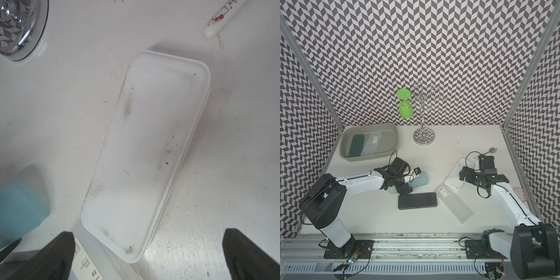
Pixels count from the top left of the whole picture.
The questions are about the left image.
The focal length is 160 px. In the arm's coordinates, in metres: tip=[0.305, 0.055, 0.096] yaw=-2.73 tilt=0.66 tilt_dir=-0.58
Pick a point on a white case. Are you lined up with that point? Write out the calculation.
White case: pixel (150, 145)
Spot straight below the gripper: (164, 204)
Error right in the image ≈ -0.012 m
Error up in the image ≈ 0.054 m
Image right, in the arm's axes = (cos(yaw), sin(yaw)) = (cos(-2.73), sin(-2.73)) = (-0.916, -0.400)
Image up, in the arm's axes = (-sin(yaw), cos(yaw)) = (0.400, -0.916)
Move = error right * image right + error up * image up = -0.012 * (-0.916, -0.400) + 0.054 * (0.400, -0.916) = (0.033, -0.045) m
New position = tip + move = (0.305, 0.055) + (0.033, -0.045) = (0.338, 0.010) m
Distance to move = sqrt(0.033^2 + (-0.045)^2) = 0.056 m
Lined up (within 0.02 m)? 0.056 >= 0.02, so no
